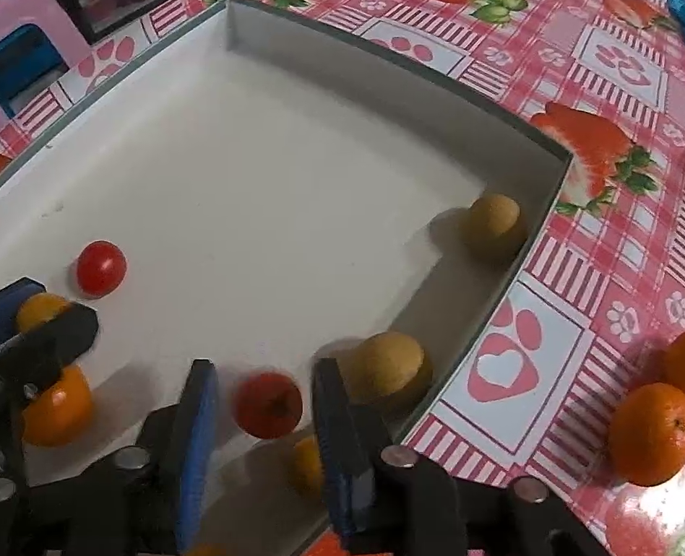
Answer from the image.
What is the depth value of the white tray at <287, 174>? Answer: 20.4 cm
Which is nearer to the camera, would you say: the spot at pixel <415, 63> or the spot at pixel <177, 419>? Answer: The spot at pixel <177, 419>
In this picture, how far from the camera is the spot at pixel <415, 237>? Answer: 18.8 cm
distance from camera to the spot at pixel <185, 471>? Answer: 7.7 cm
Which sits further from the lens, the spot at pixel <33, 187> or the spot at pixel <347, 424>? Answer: The spot at pixel <33, 187>
